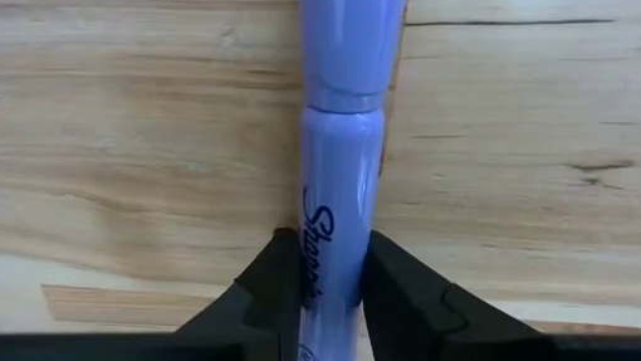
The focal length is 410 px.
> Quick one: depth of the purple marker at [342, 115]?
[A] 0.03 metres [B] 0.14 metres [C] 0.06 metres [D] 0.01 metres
C
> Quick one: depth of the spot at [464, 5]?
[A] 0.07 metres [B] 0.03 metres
A
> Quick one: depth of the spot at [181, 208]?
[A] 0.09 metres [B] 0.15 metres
A
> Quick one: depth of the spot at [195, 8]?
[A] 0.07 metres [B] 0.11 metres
A
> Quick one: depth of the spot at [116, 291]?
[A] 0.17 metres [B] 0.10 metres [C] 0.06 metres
B
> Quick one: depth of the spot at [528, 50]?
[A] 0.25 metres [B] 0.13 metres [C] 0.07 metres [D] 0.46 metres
C
